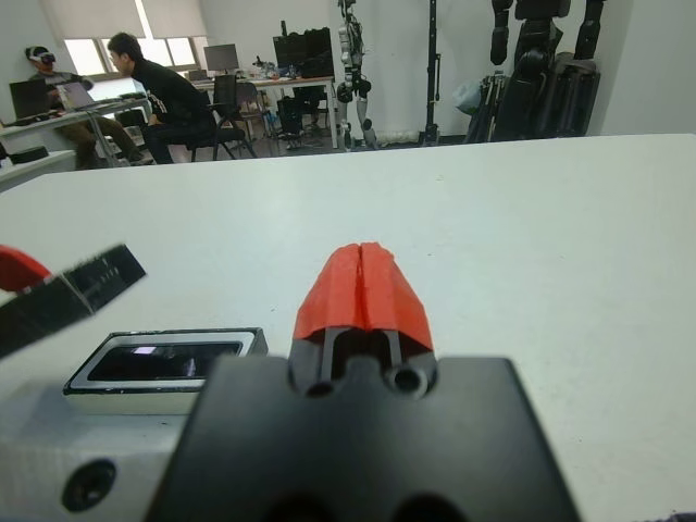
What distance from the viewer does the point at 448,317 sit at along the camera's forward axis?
23.1cm

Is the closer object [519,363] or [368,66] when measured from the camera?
[519,363]

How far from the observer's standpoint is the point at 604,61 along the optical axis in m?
2.089

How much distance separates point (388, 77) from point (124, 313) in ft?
11.475

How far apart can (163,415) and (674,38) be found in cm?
259.6

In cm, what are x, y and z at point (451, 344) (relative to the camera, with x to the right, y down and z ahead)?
(6.0, 4.0, 20.9)

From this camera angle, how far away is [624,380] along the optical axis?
0.579 ft

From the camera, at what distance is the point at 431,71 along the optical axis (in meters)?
2.808

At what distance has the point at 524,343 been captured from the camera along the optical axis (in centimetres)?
20.5

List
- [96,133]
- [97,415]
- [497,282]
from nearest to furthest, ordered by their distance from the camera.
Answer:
[97,415] → [497,282] → [96,133]

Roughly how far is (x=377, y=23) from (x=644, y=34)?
6.797 feet

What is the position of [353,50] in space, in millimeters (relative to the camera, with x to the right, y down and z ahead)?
(-41, -2059, 2880)

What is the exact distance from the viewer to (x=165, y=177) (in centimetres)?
62.2

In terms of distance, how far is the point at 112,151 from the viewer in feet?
9.823

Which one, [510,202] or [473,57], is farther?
[473,57]

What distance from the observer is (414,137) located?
10.931 feet

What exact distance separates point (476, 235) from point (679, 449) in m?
0.224

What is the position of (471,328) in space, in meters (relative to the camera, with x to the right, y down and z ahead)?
(0.076, 0.032, 0.220)

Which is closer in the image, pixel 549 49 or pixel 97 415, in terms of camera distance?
pixel 97 415

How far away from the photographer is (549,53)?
1.618 meters

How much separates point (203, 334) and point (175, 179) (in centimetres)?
52.1

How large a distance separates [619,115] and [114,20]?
4.703 meters

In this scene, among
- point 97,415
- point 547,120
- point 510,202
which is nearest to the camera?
point 97,415
